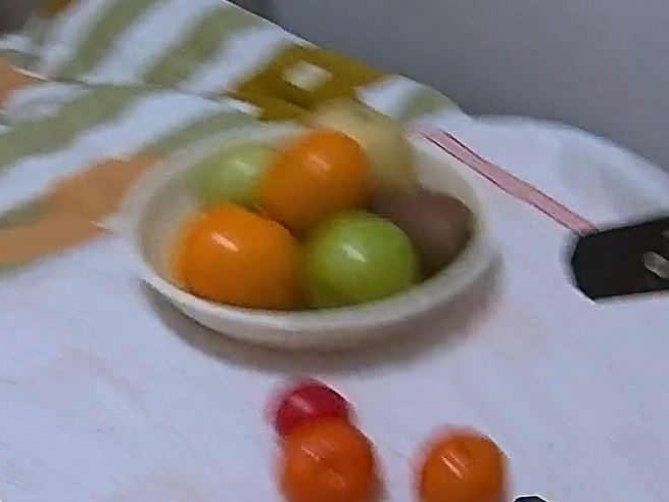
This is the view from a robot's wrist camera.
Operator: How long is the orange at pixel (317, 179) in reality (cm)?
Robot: 5.9 cm.
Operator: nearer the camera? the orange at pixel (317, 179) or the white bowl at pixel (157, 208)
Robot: The orange.
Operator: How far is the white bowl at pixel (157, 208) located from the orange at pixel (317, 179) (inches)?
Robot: 4.3 in.
